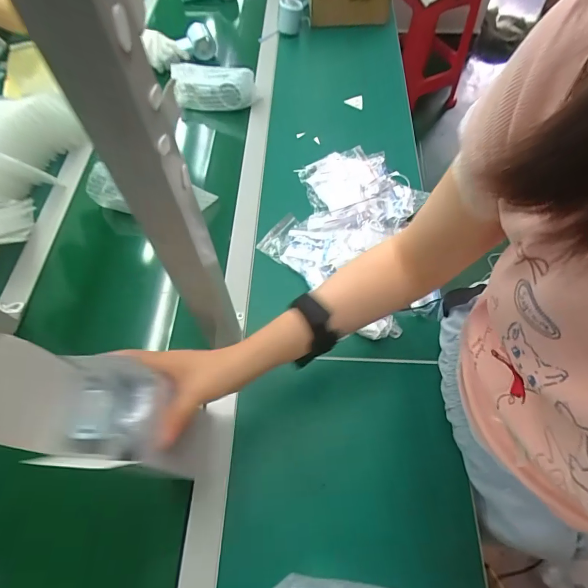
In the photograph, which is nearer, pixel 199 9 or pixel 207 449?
pixel 207 449

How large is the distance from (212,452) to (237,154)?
73.6 centimetres

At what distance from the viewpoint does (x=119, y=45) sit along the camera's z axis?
0.179 meters

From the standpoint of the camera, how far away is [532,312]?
208 mm

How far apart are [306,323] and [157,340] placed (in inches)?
10.82

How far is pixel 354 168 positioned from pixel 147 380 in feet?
1.706

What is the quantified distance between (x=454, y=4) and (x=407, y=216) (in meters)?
1.822

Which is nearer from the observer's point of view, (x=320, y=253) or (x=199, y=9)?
(x=320, y=253)

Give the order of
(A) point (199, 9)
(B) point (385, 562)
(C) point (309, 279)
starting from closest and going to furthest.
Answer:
(B) point (385, 562), (C) point (309, 279), (A) point (199, 9)

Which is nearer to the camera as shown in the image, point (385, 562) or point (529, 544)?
point (529, 544)

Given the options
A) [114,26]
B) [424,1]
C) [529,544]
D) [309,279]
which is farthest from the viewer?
[424,1]

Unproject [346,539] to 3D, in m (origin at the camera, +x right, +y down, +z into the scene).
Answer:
(0.063, 0.294, 0.453)

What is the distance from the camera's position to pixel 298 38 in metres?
1.033

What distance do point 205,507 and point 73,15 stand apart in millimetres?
491

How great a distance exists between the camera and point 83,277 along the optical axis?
744 millimetres

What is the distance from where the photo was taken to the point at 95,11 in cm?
16.3

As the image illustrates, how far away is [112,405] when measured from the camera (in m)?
0.320

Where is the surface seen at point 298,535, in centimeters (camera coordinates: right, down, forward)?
(0.6, 29.5, 46.2)

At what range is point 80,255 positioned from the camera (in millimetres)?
738

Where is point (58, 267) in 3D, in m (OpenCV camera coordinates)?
(-0.440, -0.050, 0.705)

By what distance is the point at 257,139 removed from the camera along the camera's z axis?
95.7 centimetres

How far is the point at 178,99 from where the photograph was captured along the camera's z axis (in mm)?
781

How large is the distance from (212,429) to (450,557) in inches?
12.37
